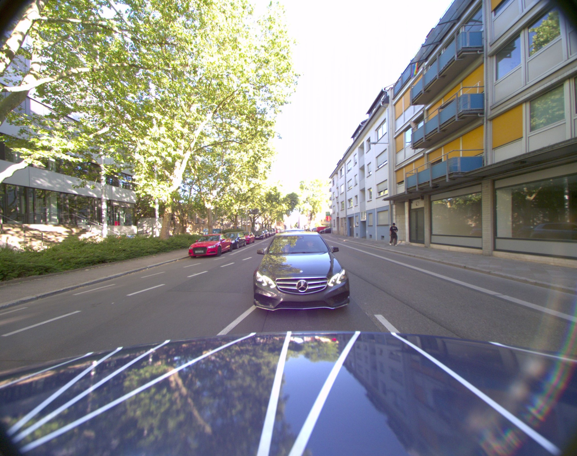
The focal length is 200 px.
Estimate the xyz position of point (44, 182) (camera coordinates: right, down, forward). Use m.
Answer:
(-21.32, -4.16, 17.63)

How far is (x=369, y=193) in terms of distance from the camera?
75.7ft

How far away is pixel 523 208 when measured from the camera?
1270 cm

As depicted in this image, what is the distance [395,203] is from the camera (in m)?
16.9

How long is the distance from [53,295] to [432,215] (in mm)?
17387

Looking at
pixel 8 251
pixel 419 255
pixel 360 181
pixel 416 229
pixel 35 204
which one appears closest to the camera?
pixel 8 251

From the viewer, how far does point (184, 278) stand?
24.4 ft

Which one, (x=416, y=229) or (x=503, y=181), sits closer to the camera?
(x=503, y=181)

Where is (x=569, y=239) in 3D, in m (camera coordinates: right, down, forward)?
(17.52, 0.60, 12.67)

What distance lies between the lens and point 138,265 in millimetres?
10247

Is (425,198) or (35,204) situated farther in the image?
(35,204)

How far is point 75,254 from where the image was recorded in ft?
28.7

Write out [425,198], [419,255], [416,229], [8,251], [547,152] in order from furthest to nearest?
1. [416,229]
2. [425,198]
3. [419,255]
4. [8,251]
5. [547,152]

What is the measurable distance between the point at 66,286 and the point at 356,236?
1051 inches

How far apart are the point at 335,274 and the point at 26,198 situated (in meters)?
26.4

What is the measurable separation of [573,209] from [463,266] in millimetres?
15994

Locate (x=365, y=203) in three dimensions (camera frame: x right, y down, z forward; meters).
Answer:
(9.07, -3.18, 24.15)

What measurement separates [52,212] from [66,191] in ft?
7.46

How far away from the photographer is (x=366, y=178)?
2348 centimetres

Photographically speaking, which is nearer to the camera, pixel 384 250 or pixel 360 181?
pixel 384 250

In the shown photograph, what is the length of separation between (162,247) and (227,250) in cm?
415

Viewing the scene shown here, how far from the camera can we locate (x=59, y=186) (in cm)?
1878

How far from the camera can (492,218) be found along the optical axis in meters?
8.82
